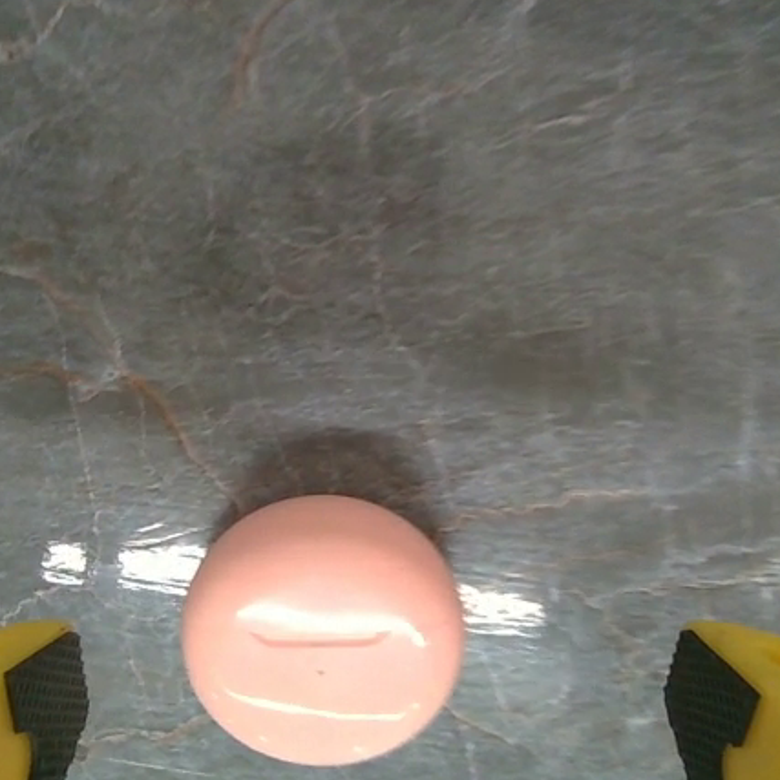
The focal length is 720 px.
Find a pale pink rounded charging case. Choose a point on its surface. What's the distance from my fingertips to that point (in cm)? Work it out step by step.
Where the fingertips would meet: at (375, 651), depth: about 9.3 cm
Pale pink rounded charging case: at (322, 612), depth: about 11.6 cm
Forward = object depth - fingertip depth = 11.6 - 9.3 = 2.3 cm
Right of the fingertips: about -0.9 cm
Down from the fingertips: about 0.2 cm
Total distance = sqrt(forward^2 + right^2 + down^2) = sqrt(2.3^2 + (-0.9)^2 + 0.2^2) = 2.5 cm
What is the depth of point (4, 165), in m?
0.115
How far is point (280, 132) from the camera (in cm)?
11.5
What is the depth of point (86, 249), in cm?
11.9
